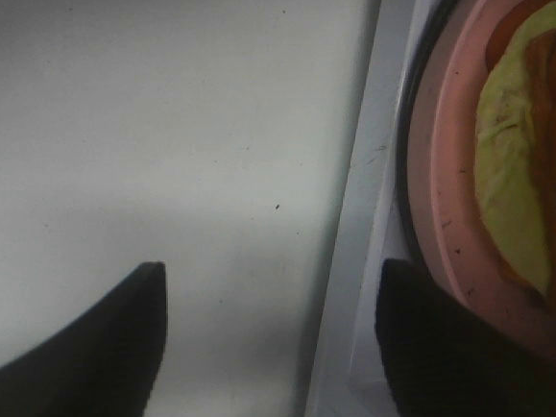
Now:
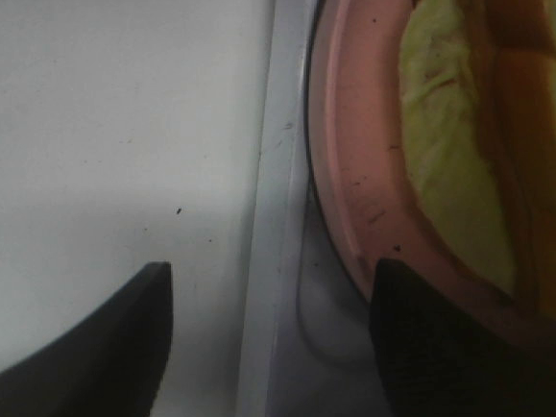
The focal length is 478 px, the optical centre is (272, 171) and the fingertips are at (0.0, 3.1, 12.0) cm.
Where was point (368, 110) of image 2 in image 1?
[448, 141]
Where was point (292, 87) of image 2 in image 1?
[389, 117]
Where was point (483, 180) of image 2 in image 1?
[532, 203]
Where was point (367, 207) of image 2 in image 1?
[439, 215]
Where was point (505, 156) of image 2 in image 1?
[554, 185]
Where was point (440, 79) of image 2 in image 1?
[507, 123]
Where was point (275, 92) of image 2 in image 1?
[369, 119]
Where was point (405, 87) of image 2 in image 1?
[481, 127]
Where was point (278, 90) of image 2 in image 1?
[372, 118]
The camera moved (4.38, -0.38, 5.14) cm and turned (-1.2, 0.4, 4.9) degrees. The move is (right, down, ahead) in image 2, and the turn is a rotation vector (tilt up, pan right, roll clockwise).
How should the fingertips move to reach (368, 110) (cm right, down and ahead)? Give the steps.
In image 1: (448, 141)
Lens distortion: small
With the camera's turn undone = (448, 141) rotated by (1.2, -0.4, -4.9) degrees = (441, 116)
Shift in x = 441 - 368 = 73 px
Pixels from centre = 441 - 272 = 169 px
Depth = (focal length * move right - pixels from centre * move ahead) / shift = (478 * 4.38 - 169 * 5.14) / 73 = (2093.64 - 868.66) / 73 = 1224.98 / 73 = 16.8 cm
Right of the camera = (x - centre x) * depth / focal length = (368 - 272) * 16.8 / 478 = 3.4 cm
Down from the camera = (y - centre y) * depth / focal length = (110 - 171) * 16.8 / 478 = -2.1 cm
From the fingertips = (right, down, depth) - fingertips = (3.4, -2.1, 16.8) - (0.0, 3.1, 12.0) = (3.4, -5.2, 4.8) cm
Between the fingers? no
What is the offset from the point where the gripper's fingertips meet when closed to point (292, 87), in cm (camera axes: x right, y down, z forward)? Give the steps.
In image 1: (389, 117)
Lens distortion: small
With the camera's turn undone = (389, 117) rotated by (1.2, -0.4, -4.9) degrees = (380, 97)
Shift in x = 380 - 292 = 88 px
Pixels from centre = 380 - 272 = 108 px
Depth = (focal length * move right - pixels from centre * move ahead) / shift = (478 * 4.38 - 108 * 5.14) / 88 = (2093.64 - 555.12) / 88 = 1538.52 / 88 = 17.5 cm
Right of the camera = (x - centre x) * depth / focal length = (292 - 272) * 17.5 / 478 = 0.7 cm
Down from the camera = (y - centre y) * depth / focal length = (87 - 171) * 17.5 / 478 = -3.1 cm
From the fingertips = (right, down, depth) - fingertips = (0.7, -3.1, 17.5) - (0.0, 3.1, 12.0) = (0.7, -6.2, 5.5) cm
Between the fingers? no
